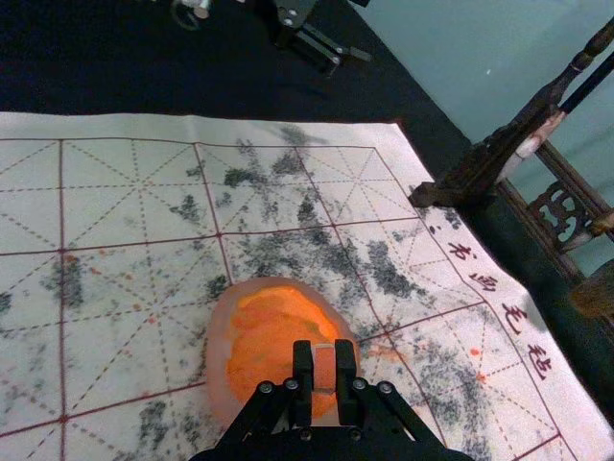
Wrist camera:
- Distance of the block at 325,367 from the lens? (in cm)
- The block at 325,367 has a depth from the camera of 14.7 cm.
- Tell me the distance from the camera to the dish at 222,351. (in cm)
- The dish at 222,351 has a depth from the camera of 21.0 cm.
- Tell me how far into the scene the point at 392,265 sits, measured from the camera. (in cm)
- The scene depth at the point at 392,265 is 31.2 cm.
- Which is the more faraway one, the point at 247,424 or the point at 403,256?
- Comparing the point at 247,424 with the point at 403,256, the object at greater depth is the point at 403,256.
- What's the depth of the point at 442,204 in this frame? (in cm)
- Seen from the camera, the point at 442,204 lies at a depth of 38.1 cm.
